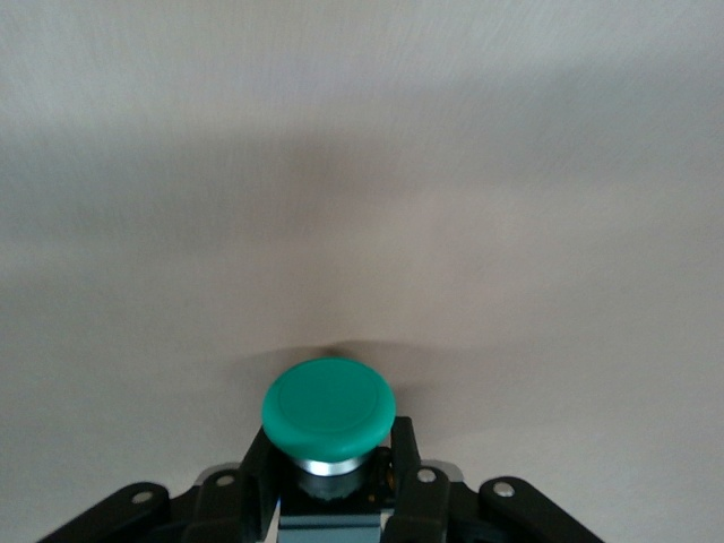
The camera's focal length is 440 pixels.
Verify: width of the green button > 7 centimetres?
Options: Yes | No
No
